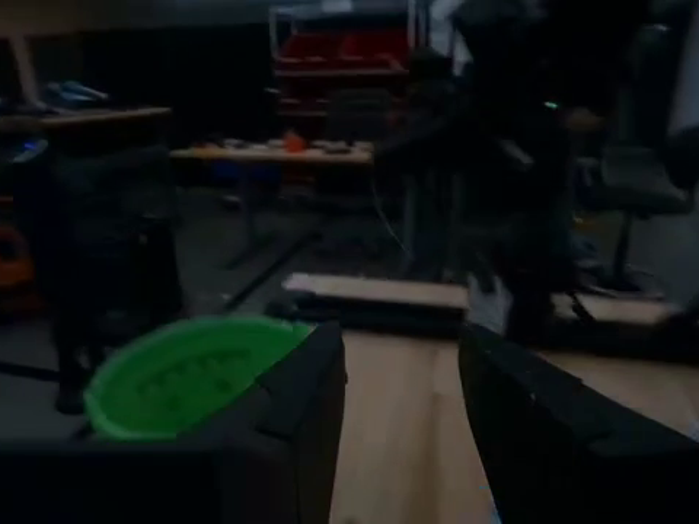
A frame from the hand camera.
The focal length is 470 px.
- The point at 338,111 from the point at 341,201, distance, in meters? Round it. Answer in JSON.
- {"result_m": 0.6}
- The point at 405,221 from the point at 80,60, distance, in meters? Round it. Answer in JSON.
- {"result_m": 3.7}
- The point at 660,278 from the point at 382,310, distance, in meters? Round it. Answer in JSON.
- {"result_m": 2.7}
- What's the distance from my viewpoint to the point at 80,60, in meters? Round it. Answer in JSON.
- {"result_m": 4.6}
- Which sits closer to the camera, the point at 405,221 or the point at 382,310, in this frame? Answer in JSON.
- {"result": "point at 382,310"}
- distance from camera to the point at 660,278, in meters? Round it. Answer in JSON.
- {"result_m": 2.7}
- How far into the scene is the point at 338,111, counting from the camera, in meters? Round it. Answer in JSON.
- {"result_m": 3.4}
